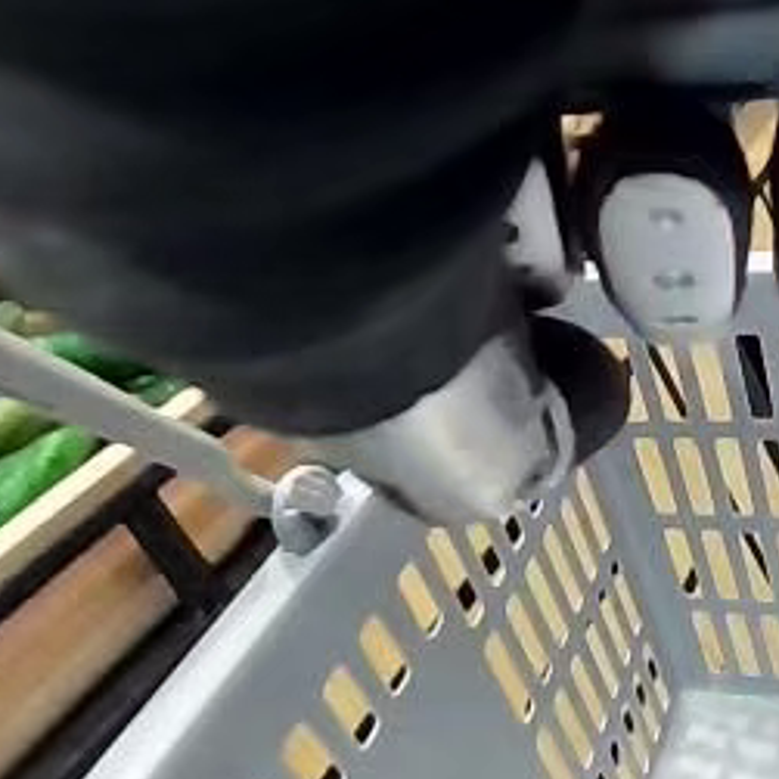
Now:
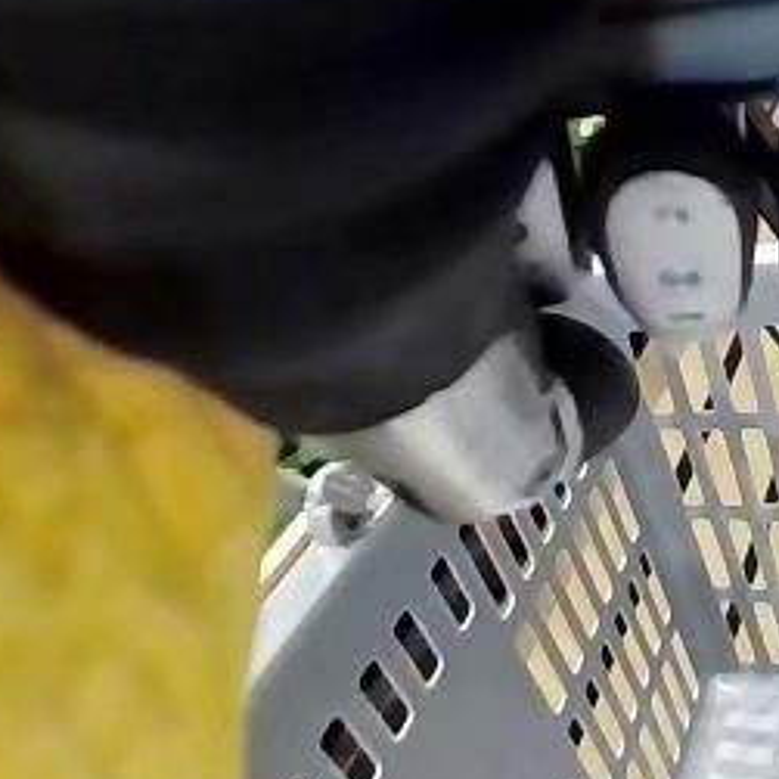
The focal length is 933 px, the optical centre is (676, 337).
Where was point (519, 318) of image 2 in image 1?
on the gripper
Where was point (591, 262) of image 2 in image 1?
on the gripper
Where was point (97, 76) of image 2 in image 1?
on the gripper
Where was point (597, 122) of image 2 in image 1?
on the gripper
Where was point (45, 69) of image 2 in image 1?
on the gripper
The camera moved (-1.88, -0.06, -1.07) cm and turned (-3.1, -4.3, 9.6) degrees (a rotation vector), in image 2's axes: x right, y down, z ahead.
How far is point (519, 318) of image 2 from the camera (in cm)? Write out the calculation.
Same point in image 1: it moves with the camera, so can't triangulate
Depth by eye: about 8.7 cm
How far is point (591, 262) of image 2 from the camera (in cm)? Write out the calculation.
Same point in image 1: it moves with the camera, so can't triangulate
Depth by eye: about 9.6 cm
